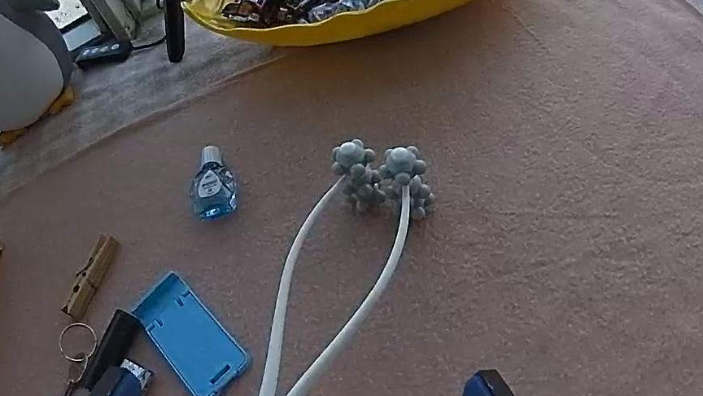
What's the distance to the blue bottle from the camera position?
Roughly 30.3 cm.
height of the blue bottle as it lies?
Roughly 1.8 cm.
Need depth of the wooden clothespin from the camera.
Roughly 30.7 cm.
